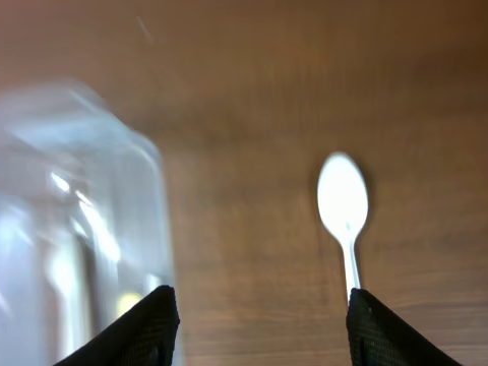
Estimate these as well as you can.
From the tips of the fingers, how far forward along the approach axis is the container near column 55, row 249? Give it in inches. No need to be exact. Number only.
7

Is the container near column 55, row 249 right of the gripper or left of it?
left

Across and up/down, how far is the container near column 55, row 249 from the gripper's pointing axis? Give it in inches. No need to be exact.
8 to the left, then 5 down

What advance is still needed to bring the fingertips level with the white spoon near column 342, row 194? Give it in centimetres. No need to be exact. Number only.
16

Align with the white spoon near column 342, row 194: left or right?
right

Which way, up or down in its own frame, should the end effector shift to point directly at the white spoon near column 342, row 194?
down

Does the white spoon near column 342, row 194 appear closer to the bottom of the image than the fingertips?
no

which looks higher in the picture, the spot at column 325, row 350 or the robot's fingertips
the robot's fingertips

